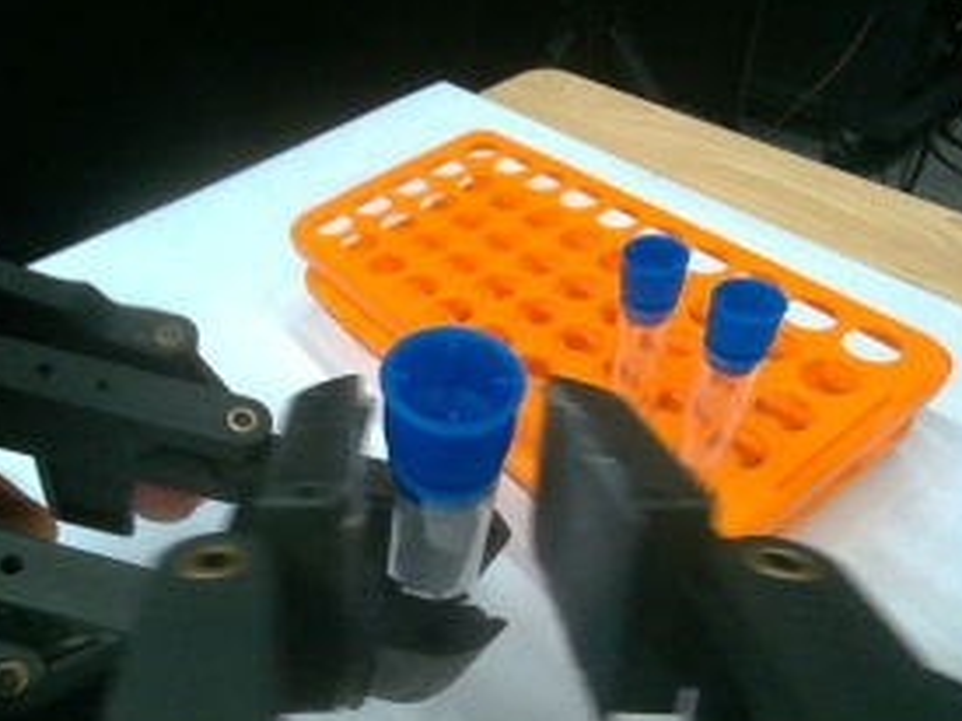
Turned upside down by a half turn, would the image show the blue-capped tube seen at (x=652, y=257) in its left half?
yes
If the robot exchanged the positions of the test tube seen at (x=453, y=376) and the blue-capped tube seen at (x=652, y=257), would the test tube seen at (x=453, y=376) appear on the left or right of the blue-capped tube seen at (x=652, y=257)?
right
If the photo were rotated 180 degrees, which side of the test tube seen at (x=453, y=376) would the blue cap seen at (x=750, y=306) be on, left or right?
left
If a level laser beam moves upward across the image from its bottom, which of the blue-capped tube seen at (x=652, y=257) or the test tube seen at (x=453, y=376) does it cross first?
the test tube
